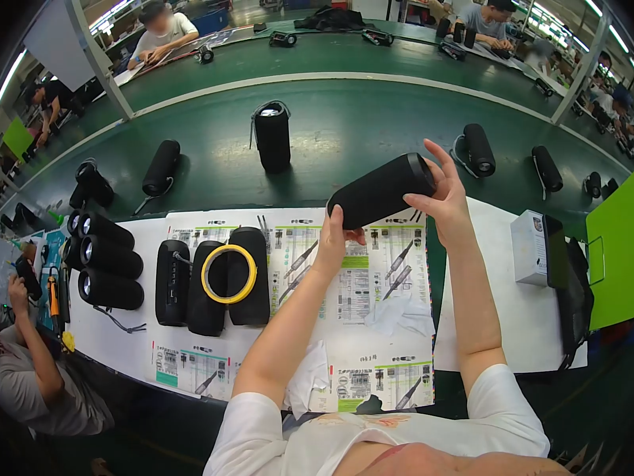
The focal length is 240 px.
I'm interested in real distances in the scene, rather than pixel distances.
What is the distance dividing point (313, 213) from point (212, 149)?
1.139 feet

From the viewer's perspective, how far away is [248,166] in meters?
0.533

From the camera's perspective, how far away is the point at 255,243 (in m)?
0.396

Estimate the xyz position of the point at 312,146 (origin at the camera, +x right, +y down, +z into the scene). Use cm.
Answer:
(-1.1, -21.9, 55.3)

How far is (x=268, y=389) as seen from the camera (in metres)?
0.290

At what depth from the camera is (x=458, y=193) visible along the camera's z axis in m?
0.265

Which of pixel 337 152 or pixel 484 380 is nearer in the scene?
pixel 484 380

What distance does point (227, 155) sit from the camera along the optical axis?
55.5 cm

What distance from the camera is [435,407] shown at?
0.996 ft

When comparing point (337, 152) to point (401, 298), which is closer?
point (401, 298)

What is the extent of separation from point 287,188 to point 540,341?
26.23 inches

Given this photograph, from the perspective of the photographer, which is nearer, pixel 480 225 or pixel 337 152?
pixel 480 225

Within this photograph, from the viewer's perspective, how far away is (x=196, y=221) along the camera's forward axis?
474 mm

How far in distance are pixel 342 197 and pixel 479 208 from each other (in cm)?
35.1

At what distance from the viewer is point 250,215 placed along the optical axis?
1.523 ft

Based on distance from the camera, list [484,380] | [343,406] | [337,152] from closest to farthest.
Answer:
[484,380] → [343,406] → [337,152]

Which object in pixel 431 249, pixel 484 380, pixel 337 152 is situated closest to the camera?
pixel 484 380

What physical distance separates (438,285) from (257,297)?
1.038 feet

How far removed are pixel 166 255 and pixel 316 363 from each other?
1.065 feet

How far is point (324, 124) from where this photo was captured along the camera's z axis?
0.588 meters

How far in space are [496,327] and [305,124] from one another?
62.0cm

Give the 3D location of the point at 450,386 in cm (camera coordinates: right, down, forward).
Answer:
(23.5, 26.3, 32.4)

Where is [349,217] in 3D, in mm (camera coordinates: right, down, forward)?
(47, -29, 345)
